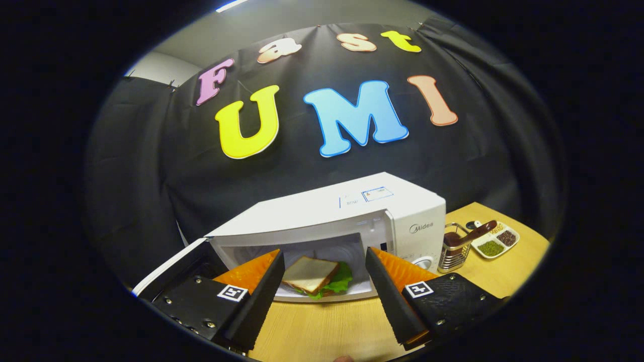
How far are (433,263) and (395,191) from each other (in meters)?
0.153

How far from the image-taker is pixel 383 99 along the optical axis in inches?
20.27

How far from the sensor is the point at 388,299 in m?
0.074

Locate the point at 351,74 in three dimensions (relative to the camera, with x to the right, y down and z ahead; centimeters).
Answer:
(11.7, -51.7, 51.6)

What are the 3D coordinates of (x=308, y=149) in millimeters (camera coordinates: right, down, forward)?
(-55, -142, 557)

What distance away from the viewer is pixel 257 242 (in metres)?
0.214

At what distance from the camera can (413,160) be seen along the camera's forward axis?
522mm

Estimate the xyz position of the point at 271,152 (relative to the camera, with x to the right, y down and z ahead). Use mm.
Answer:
(-192, -134, 569)

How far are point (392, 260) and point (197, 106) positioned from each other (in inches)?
40.85

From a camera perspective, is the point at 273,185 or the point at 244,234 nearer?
the point at 244,234

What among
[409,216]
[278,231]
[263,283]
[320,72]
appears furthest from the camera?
[320,72]

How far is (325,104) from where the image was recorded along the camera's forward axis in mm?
536

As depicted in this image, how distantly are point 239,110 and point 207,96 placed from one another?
1.012ft

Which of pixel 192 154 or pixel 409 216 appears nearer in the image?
pixel 409 216

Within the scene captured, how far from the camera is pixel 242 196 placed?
0.599 metres

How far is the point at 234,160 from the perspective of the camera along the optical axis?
586 millimetres

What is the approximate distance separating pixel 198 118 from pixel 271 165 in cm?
54.8

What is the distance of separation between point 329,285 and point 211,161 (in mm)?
705

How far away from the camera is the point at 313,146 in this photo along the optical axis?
55.5 cm

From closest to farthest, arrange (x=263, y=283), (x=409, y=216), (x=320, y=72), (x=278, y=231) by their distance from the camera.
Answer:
(x=263, y=283) < (x=409, y=216) < (x=278, y=231) < (x=320, y=72)

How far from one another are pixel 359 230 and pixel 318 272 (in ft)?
0.645

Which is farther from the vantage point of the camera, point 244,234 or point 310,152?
point 310,152

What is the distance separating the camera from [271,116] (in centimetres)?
55.0
